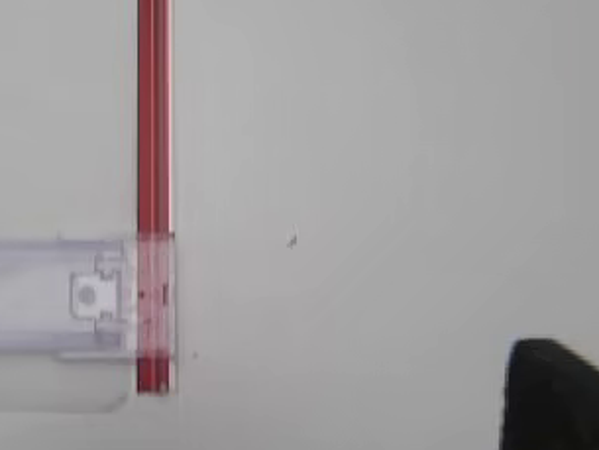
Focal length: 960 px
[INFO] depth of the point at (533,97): 329 millimeters
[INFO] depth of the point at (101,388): 288 millimeters
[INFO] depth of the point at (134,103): 306 millimeters
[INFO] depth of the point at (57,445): 283 millimeters
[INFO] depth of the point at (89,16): 309 millimeters
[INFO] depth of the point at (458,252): 314 millimeters
